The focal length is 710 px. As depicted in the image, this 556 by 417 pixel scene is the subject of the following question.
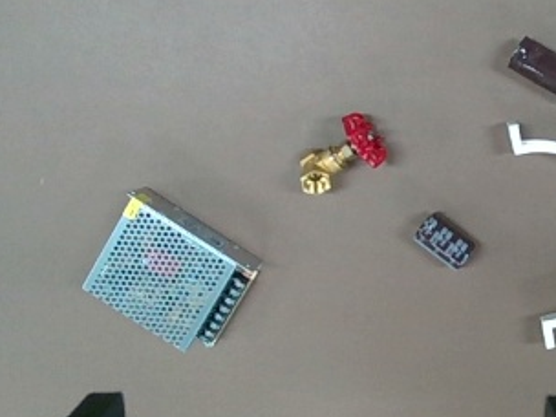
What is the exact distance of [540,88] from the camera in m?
0.58

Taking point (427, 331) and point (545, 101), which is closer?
point (545, 101)

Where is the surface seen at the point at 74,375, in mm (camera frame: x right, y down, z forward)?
(-194, 161, 729)

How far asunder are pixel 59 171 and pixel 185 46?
6.65 inches

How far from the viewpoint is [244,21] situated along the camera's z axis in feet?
2.05

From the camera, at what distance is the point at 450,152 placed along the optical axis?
60.5cm

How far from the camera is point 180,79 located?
0.65 m

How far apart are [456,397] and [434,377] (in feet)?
0.09

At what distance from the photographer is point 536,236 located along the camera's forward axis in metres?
0.60

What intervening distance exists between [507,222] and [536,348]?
4.70 inches

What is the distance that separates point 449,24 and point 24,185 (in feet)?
1.38

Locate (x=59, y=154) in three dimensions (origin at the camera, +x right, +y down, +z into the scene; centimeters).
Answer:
(-20.0, -5.1, 68.8)

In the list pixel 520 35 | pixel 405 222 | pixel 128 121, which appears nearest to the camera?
pixel 520 35

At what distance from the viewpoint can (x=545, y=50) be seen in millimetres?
552

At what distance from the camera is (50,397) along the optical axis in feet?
2.43

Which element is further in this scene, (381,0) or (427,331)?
(427,331)

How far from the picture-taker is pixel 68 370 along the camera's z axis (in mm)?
729

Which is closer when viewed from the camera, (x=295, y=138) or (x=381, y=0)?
(x=381, y=0)

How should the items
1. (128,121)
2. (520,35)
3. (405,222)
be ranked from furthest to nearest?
(128,121), (405,222), (520,35)

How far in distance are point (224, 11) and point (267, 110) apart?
0.10 meters

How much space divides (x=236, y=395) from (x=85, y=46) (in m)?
0.35

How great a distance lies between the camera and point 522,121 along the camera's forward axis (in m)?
0.59

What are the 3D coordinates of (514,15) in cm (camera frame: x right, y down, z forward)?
(20.0, -16.3, 57.1)
